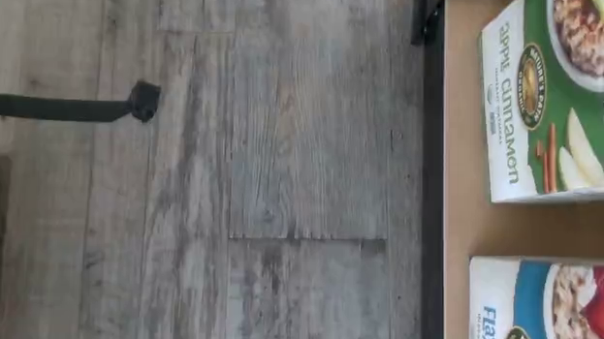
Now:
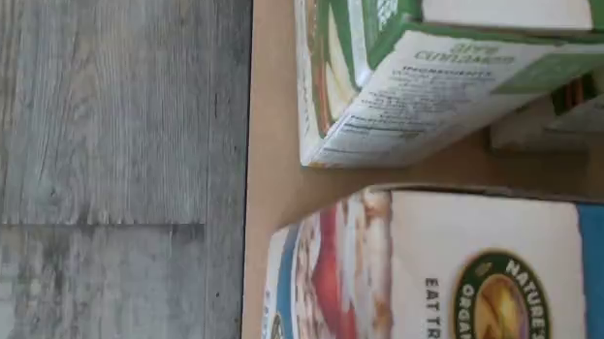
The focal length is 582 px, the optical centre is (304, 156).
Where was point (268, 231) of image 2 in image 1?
[464, 254]
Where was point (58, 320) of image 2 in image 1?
[276, 314]
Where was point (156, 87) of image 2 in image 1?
[343, 126]
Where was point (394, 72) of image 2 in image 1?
out of view
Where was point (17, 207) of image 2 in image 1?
[240, 224]
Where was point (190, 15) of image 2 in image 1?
[368, 64]
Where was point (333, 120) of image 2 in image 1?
[566, 189]
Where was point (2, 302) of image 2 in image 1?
[232, 300]
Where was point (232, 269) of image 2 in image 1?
[410, 277]
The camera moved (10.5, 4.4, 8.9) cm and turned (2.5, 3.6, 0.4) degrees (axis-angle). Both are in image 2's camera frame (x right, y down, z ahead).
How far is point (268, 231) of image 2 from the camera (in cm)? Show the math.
Match in image 1: (464, 254)
Lens distortion: small
Without the rotation = (464, 254) rotated by (-2.5, -3.6, -0.4) degrees = (427, 278)
Parallax in x = 427 - 268 = 159 px
Pixels from centre = 427 - 304 = 123 px
Depth = (focal length * move right - pixels from centre * move ahead) / parallax = (582 * 10.5 - 123 * 8.9) / 159 = (6111 - 1094.7) / 159 = 5016.3 / 159 = 31.5 cm
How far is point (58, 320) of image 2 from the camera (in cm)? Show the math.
Match in image 1: (276, 314)
Lens distortion: small
Without the rotation = (276, 314) rotated by (-2.5, -3.6, -0.4) degrees = (240, 343)
Parallax in x = 240 - 58 = 182 px
Pixels from centre = 240 - 304 = -64 px
Depth = (focal length * move right - pixels from centre * move ahead) / parallax = (582 * 10.5 - (-64) * 8.9) / 182 = (6111 - (-569.6)) / 182 = 6680.6 / 182 = 36.7 cm
